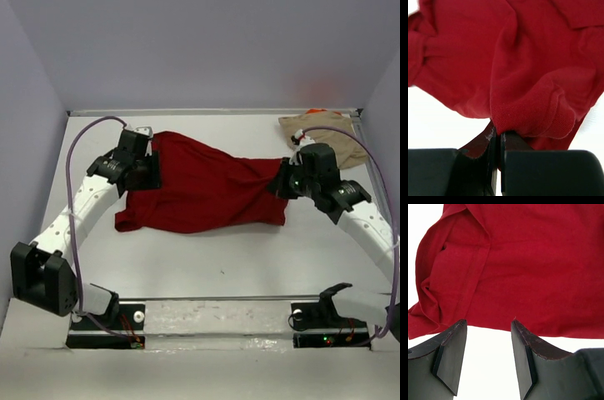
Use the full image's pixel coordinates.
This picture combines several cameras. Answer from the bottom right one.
point <539, 341> to the red hem at <498, 322> dist: 205 millimetres.
viewer distance to the red hem at <498, 322>: 295 millimetres.
closest between point <414, 303> and point <579, 336>: Point <414, 303>.
Distance (point <414, 303>, point <437, 359>): 244 millimetres.
nearer of point <504, 300> and point <454, 354>: Point <454, 354>.
depth diff point <506, 307> - point <539, 341>: 195 millimetres.
